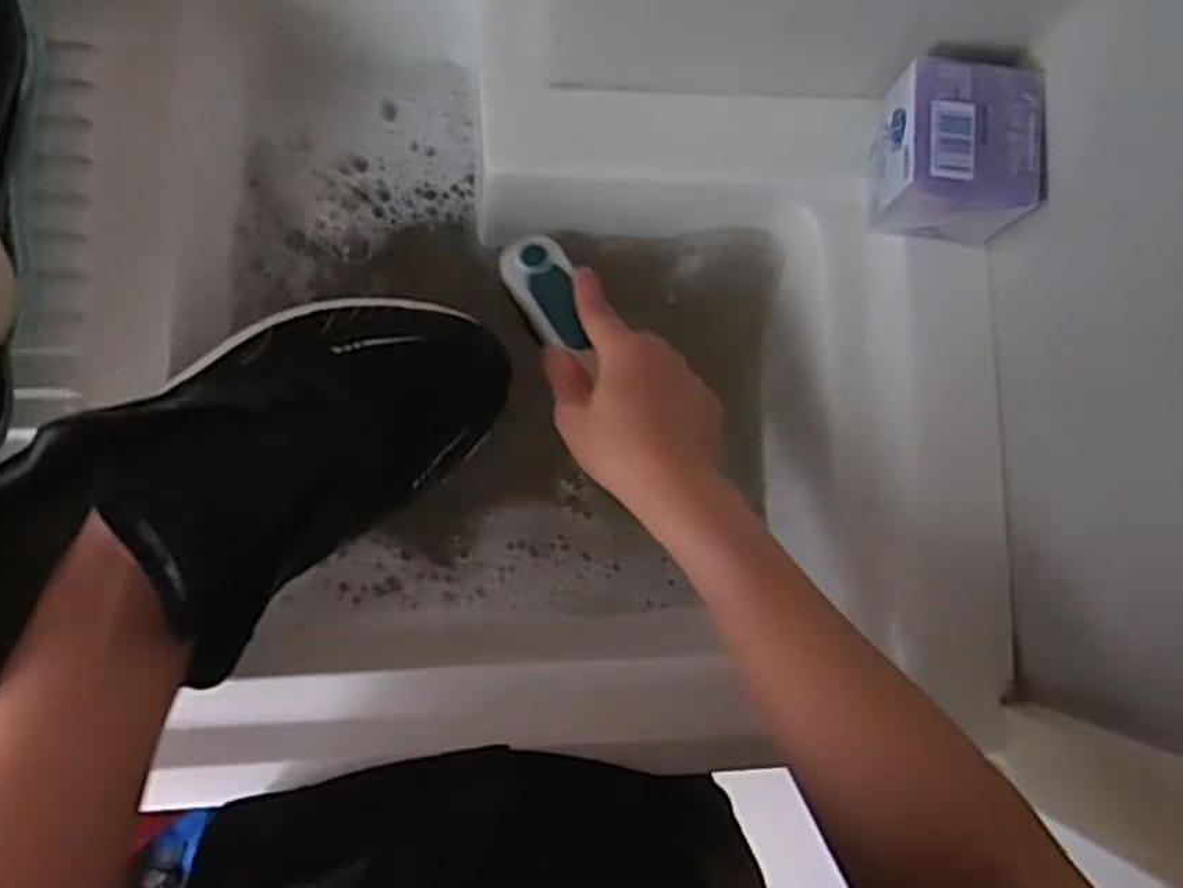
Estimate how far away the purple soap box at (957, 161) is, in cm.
47.4
